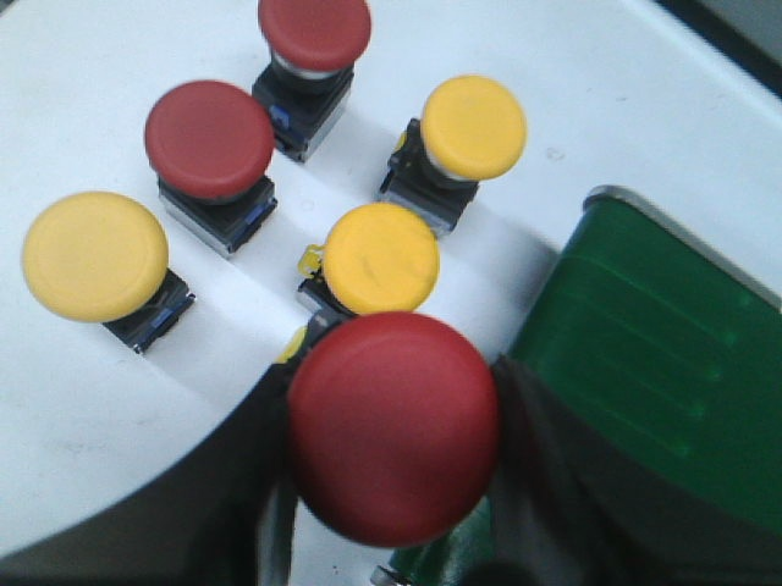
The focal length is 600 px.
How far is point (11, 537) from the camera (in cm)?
21.5
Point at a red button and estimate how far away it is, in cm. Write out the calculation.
Location: (395, 418)
Opposite edges: (393, 313), (393, 546)
Apparent size = 546 − 313 = 233 px
Real size ≈ 4.0 cm
Distance = focal length × real size ÷ apparent size = 600 × 4.0 ÷ 233 = 10.3 cm
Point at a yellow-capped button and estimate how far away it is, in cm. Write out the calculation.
Location: (381, 253)
Opposite edges: (322, 261), (438, 253)
Apparent size = √((438 − 322)² + (261 − 253)²) = 116 px
Real size ≈ 3.8 cm
Distance = focal length × real size ÷ apparent size = 600 × 3.8 ÷ 116 = 19.7 cm
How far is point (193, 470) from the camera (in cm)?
8.1
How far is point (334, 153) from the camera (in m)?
0.277
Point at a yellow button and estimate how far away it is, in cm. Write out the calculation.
Location: (95, 247)
Opposite edges: (94, 192), (94, 321)
Apparent size = 321 − 192 = 129 px
Real size ≈ 3.7 cm
Distance = focal length × real size ÷ apparent size = 600 × 3.7 ÷ 129 = 17.2 cm
